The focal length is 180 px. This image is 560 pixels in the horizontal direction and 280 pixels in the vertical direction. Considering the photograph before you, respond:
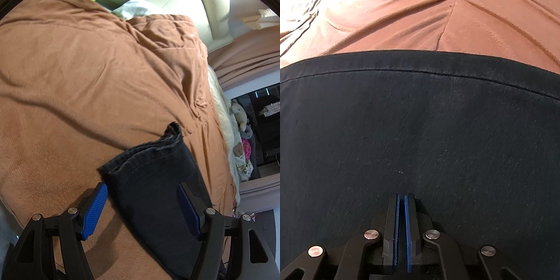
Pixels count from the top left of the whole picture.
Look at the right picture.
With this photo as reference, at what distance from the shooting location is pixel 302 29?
1.171 feet

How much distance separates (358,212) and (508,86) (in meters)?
0.144

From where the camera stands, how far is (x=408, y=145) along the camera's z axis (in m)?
0.130

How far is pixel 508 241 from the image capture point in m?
0.093

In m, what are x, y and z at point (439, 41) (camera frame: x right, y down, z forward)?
(0.031, -0.142, 0.241)

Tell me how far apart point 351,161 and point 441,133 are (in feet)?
0.235

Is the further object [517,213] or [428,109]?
[428,109]

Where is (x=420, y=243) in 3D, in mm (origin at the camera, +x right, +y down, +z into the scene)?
(1, 47, 74)

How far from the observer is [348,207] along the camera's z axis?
124 mm

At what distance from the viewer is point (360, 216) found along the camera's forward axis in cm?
11.8

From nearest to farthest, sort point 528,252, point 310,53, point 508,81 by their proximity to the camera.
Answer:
1. point 528,252
2. point 508,81
3. point 310,53

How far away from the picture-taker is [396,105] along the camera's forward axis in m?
0.144

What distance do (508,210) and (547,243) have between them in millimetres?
38

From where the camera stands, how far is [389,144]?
134 millimetres

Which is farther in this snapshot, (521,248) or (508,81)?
(508,81)

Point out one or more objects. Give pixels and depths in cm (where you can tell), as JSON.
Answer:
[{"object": "blanket", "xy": [463, 13]}, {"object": "pants", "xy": [433, 131], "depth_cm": 13.0}]

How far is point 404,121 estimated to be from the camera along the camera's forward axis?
13.7 cm

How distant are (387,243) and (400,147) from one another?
7.2 cm
